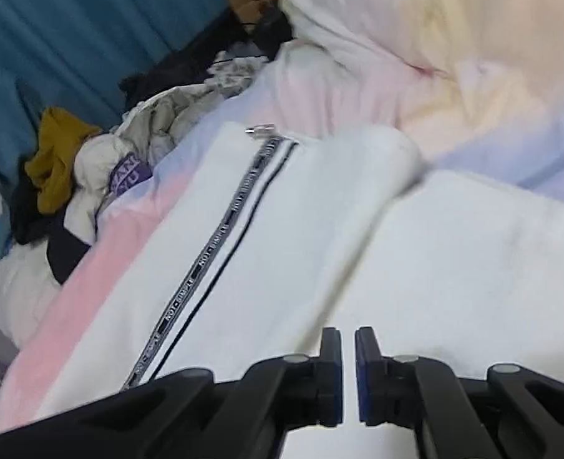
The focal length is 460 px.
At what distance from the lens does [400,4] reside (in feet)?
1.30

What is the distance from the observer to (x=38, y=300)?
41.32 inches

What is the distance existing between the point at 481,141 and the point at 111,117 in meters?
1.42

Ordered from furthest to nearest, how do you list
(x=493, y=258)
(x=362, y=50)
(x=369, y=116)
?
1. (x=362, y=50)
2. (x=369, y=116)
3. (x=493, y=258)

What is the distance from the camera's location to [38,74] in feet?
4.34

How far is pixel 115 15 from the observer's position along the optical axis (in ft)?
4.60

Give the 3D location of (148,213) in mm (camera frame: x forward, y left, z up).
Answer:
(534, 159, 19)

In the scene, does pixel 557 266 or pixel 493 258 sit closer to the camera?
pixel 557 266

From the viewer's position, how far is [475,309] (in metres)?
0.23

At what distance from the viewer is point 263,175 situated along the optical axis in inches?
16.84

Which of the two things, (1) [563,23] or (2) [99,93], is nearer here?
(1) [563,23]

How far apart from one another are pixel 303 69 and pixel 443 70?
0.690 ft

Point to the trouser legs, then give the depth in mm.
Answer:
(458, 265), 250 mm

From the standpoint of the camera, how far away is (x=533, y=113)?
0.913ft

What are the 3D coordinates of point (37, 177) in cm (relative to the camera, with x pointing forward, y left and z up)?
(118.8, 70.5, 14.5)

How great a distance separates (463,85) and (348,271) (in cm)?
17.9

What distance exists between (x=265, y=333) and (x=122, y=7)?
147.3 cm

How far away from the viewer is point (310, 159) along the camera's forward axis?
39.6cm
